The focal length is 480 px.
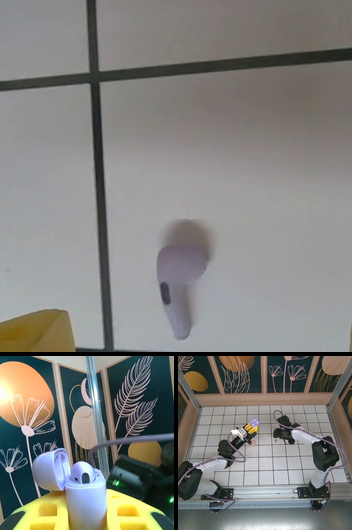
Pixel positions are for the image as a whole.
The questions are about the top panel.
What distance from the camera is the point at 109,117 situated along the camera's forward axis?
0.173 m

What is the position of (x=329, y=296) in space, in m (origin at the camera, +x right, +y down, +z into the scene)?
(0.050, 0.039, 0.155)

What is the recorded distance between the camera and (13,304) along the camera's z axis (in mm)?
188

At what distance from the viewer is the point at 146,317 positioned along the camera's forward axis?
173 mm

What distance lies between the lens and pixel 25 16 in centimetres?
18.0

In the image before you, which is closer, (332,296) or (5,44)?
(332,296)

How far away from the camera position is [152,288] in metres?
0.172

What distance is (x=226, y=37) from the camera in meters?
0.160

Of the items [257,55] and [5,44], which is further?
[5,44]

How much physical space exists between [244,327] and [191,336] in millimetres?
19

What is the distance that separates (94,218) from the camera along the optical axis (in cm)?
17.7

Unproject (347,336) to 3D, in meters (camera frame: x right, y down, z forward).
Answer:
(0.055, 0.052, 0.154)

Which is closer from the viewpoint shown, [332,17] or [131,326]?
[332,17]

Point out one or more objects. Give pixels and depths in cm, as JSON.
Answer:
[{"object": "earbud", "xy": [180, 286], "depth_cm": 16.4}]

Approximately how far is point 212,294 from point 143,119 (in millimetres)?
65

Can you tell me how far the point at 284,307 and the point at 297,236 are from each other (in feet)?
0.079

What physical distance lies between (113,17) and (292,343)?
0.128 m

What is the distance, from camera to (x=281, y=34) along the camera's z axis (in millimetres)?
154
